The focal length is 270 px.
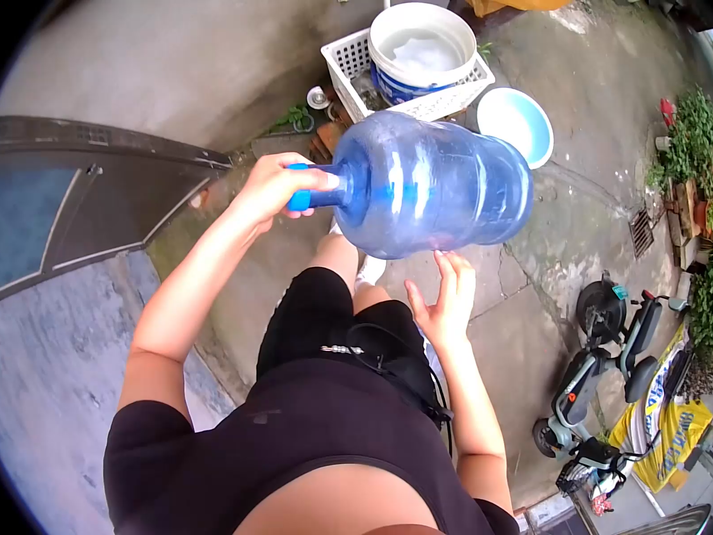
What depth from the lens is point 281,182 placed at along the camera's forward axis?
0.257m

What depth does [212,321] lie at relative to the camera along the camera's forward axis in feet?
5.058

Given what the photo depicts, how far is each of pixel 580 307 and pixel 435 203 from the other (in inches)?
71.61

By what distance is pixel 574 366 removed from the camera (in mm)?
1257

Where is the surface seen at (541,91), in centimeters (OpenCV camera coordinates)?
(109.5, -109.4, 111.1)

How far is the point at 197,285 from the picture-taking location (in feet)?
0.824

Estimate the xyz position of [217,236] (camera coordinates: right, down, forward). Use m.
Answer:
(-0.145, -0.032, 0.256)

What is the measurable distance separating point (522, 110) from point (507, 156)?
0.899 meters

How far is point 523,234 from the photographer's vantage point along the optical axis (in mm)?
1325

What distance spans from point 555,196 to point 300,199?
1.608m

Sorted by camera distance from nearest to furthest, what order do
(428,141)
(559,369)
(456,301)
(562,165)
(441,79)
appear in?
(428,141) < (456,301) < (441,79) < (562,165) < (559,369)

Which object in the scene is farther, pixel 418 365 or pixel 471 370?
pixel 418 365

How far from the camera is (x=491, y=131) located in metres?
0.931

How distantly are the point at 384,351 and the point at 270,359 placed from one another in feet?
0.640

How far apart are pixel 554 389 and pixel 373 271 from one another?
176.1 cm

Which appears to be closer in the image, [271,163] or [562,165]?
[271,163]

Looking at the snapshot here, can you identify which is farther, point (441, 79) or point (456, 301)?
point (441, 79)

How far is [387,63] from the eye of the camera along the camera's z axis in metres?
0.599

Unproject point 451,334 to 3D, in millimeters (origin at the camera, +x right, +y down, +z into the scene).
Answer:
(134, 95, 363)

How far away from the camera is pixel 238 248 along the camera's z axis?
270 millimetres

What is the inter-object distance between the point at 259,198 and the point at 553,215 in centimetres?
164.5

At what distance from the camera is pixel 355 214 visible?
0.323m

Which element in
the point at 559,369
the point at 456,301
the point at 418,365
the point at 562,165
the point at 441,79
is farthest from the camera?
the point at 559,369
